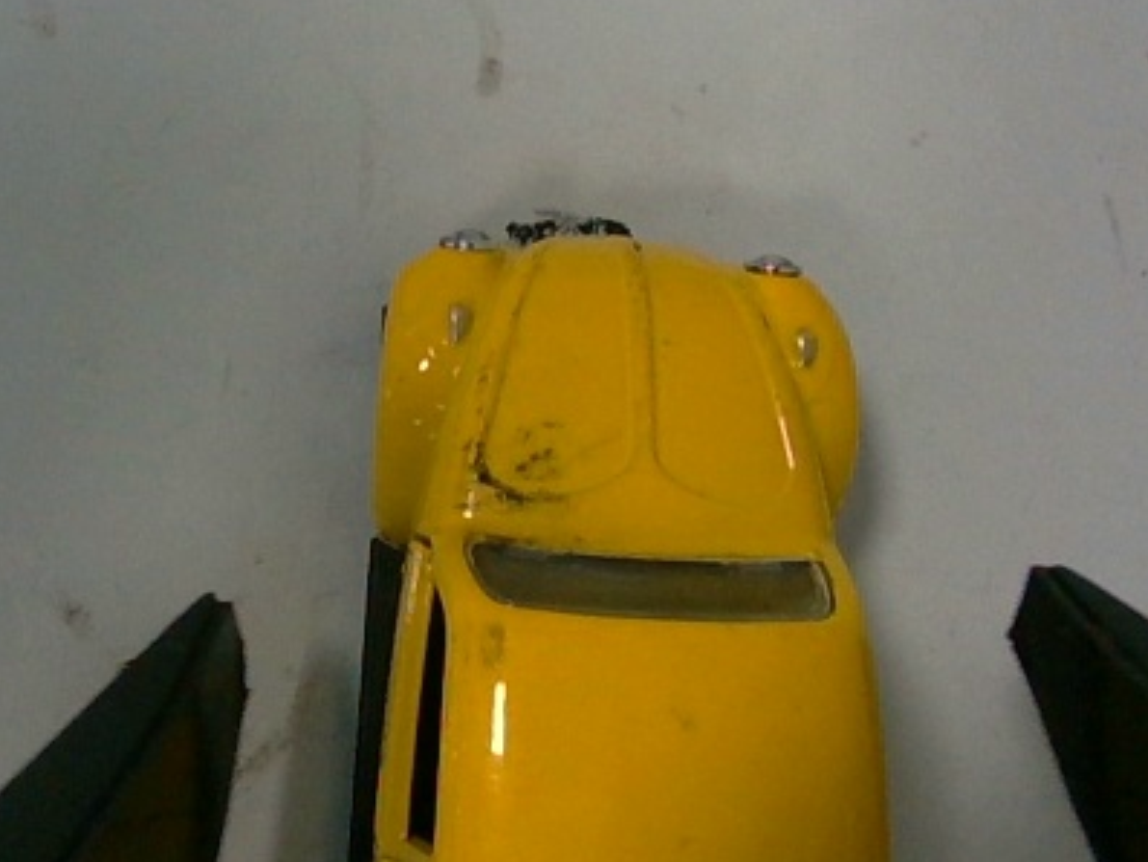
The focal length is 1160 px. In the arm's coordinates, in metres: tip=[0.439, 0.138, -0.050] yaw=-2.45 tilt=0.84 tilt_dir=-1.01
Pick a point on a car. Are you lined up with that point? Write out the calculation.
Car: at (617, 655)
Spot straight below the gripper: (577, 607)
Gap right in the picture: about 0.001 m
Gap up in the picture: about -0.005 m
Picture right, in the arm's axes = (cos(yaw), sin(yaw)) = (cos(-2.45), sin(-2.45)) = (-0.770, -0.638)
Picture up, in the arm's axes = (-sin(yaw), cos(yaw)) = (0.638, -0.770)
Move = gap right * picture right + gap up * picture up = 0.001 * (-0.770, -0.638) + (-0.005) * (0.638, -0.770) = (-0.004, 0.003) m
New position = tip + move = (0.439, 0.138) + (-0.004, 0.003) = (0.435, 0.141) m
Length of the move = sqrt((-0.004)^2 + 0.003^2) = 0.005 m
Lined up (within 0.02 m)? 0.005 < 0.02, so yes
